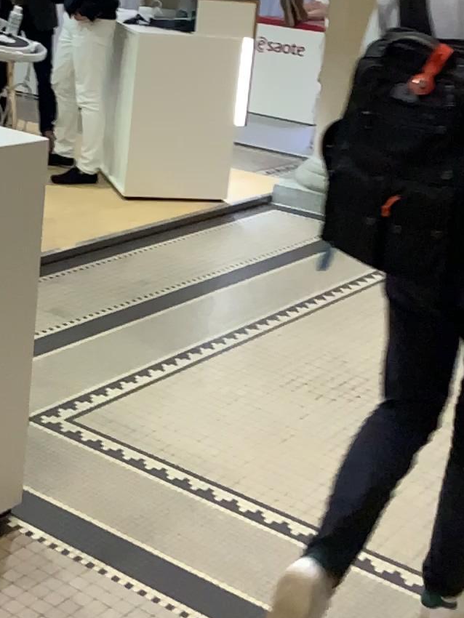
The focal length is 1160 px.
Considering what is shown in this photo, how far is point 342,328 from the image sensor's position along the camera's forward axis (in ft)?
15.2

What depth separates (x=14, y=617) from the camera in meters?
2.64

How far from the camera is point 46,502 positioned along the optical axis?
10.3ft

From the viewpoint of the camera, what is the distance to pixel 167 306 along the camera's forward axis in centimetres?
467

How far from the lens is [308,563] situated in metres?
2.56

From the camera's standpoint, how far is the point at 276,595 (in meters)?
2.42

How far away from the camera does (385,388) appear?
2591 millimetres

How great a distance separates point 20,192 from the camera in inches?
108

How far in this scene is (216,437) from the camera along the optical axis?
12.0ft
